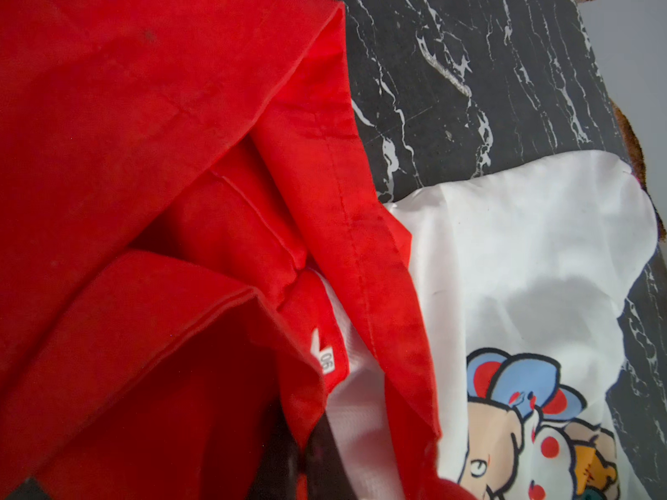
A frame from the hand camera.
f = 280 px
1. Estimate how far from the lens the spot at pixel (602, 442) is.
23.5 cm
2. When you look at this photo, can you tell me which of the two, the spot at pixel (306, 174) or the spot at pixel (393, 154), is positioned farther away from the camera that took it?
the spot at pixel (393, 154)
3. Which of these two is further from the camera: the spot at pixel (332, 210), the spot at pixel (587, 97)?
the spot at pixel (587, 97)
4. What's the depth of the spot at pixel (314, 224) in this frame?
12.0 cm
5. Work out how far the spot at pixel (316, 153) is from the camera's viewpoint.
12.5 cm
